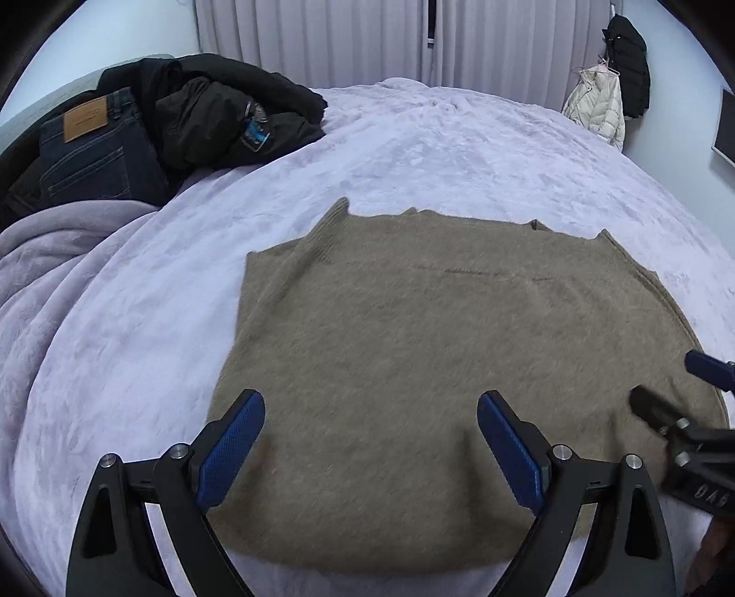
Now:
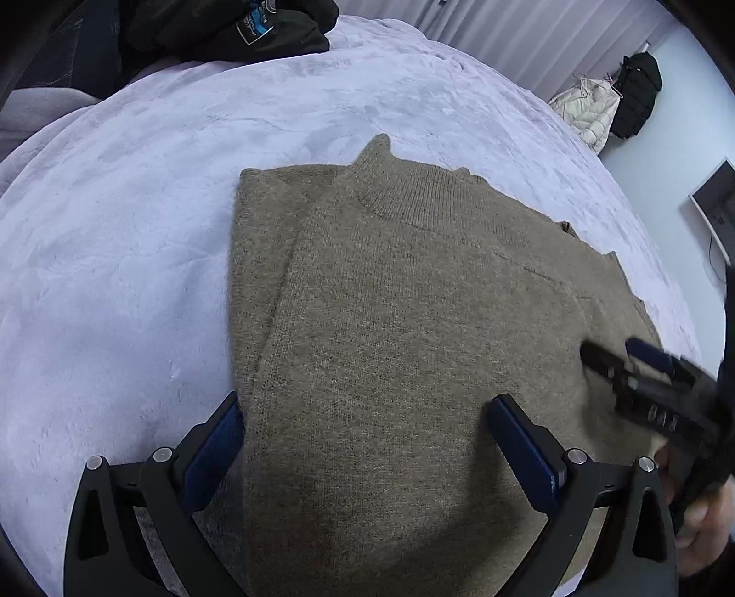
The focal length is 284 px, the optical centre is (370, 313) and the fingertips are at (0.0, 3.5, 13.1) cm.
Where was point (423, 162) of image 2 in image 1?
[374, 215]
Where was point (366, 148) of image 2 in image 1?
[325, 215]
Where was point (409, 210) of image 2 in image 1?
[350, 253]
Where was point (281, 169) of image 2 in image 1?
[272, 248]
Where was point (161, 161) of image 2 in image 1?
[205, 250]
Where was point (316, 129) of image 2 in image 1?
[303, 212]
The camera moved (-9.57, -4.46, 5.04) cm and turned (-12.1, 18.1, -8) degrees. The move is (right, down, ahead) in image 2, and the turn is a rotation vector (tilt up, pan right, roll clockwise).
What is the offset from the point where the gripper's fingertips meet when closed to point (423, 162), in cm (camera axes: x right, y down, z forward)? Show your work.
Same point in image 1: (374, 215)
Lens distortion: noticeable, but triangulation still works here
With the camera's turn undone = (374, 215) rotated by (12.1, -18.1, 8) degrees = (298, 130)
Parallax in x = 298 - 423 = -125 px
Pixels from centre = 298 - 370 = -72 px
Depth = (focal length · move right - pixels from centre · move ahead) / parallax = (284 · (-9.57) - (-72) · 5.04) / (-125) = (-2717.88 - (-362.88)) / (-125) = -2355 / (-125) = 18.8 cm
Right of the camera ≈ 4.0 cm
Down from the camera ≈ -11.2 cm
From the fingertips = (right, down, depth) - fingertips = (4.0, -11.2, 18.8) - (0.0, 3.5, 13.1) = (4.0, -14.7, 5.7) cm
Between the fingers? no
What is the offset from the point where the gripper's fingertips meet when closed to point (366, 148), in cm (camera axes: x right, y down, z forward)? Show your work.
Same point in image 1: (325, 215)
Lens distortion: noticeable, but triangulation still works here
With the camera's turn undone = (325, 215) rotated by (12.1, -18.1, 8) degrees = (236, 112)
Parallax in x = 236 - 366 = -130 px
Pixels from centre = 236 - 370 = -134 px
Depth = (focal length · move right - pixels from centre · move ahead) / parallax = (284 · (-9.57) - (-134) · 5.04) / (-130) = (-2717.88 - (-675.36)) / (-130) = -2042.52 / (-130) = 15.7 cm
Right of the camera ≈ -0.2 cm
Down from the camera ≈ -10.4 cm
From the fingertips = (right, down, depth) - fingertips = (-0.2, -10.4, 15.7) - (0.0, 3.5, 13.1) = (-0.2, -13.9, 2.6) cm
Between the fingers? no
